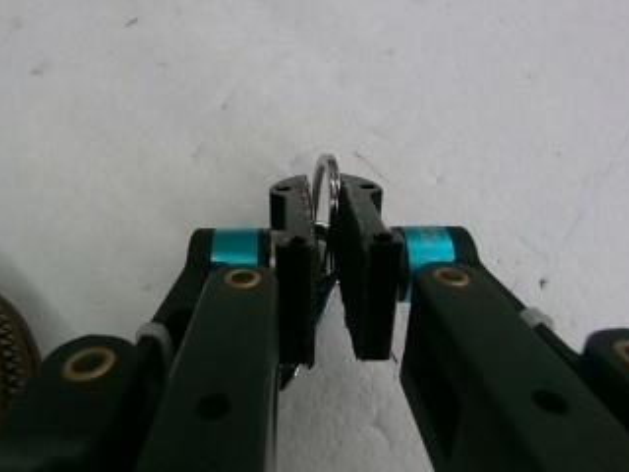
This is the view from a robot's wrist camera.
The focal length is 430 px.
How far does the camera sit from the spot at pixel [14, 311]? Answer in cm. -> 9.8 cm.
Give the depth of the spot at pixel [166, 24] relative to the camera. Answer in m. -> 0.135 m.
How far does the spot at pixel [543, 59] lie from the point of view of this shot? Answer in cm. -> 15.8 cm.
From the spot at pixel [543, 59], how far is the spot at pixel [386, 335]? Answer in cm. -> 12.9 cm.
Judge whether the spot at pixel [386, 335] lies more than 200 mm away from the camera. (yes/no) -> No.
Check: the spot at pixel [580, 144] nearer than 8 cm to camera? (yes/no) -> No.
